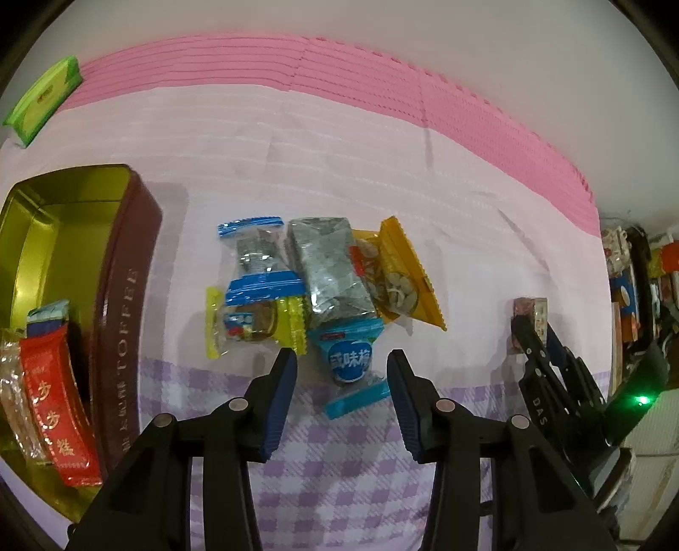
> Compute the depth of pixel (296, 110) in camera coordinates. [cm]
18.8 cm
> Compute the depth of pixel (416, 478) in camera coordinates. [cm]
14.8 cm
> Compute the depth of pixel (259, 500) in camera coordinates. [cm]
12.0 cm
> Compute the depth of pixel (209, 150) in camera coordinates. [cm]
16.1 cm
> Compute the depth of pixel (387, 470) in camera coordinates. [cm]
14.5 cm
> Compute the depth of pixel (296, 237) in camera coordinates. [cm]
13.7 cm
